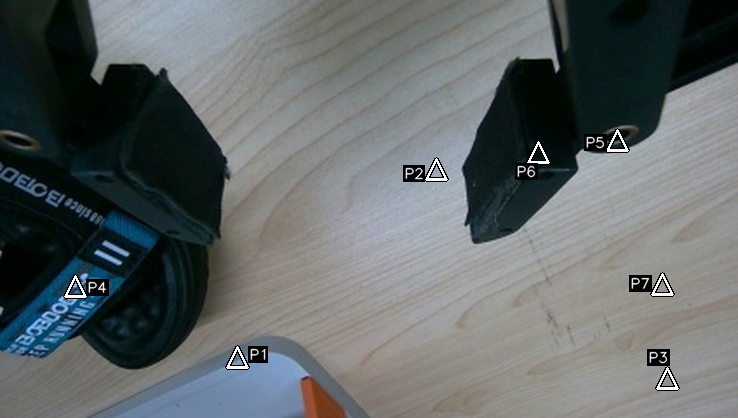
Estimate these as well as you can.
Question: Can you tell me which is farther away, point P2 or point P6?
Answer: Point P2 is the farther one.

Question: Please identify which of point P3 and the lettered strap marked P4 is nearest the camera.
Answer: The nearer one is the lettered strap marked P4.

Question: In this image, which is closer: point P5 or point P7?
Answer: point P5

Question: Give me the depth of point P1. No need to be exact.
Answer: The camera is 220 mm from point P1.

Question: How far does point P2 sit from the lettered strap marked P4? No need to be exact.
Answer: About 149 mm.

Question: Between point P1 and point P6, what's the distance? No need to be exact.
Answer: They're about 209 mm apart.

